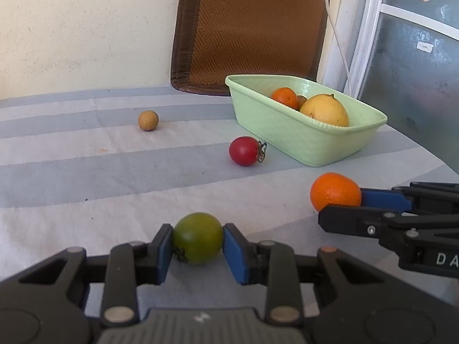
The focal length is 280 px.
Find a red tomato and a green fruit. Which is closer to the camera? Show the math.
Red tomato: at (246, 150), depth ~ 24.9 cm
Green fruit: at (198, 237), depth ~ 14.1 cm
Compare the depths: 14.1 < 24.9
Answer: green fruit
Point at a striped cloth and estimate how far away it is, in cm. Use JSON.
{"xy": [11, 182], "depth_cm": 19.5}
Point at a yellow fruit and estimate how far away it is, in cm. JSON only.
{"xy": [323, 108], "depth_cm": 29.6}
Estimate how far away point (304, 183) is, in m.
0.251
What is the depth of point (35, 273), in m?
0.074
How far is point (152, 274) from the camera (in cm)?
10.0
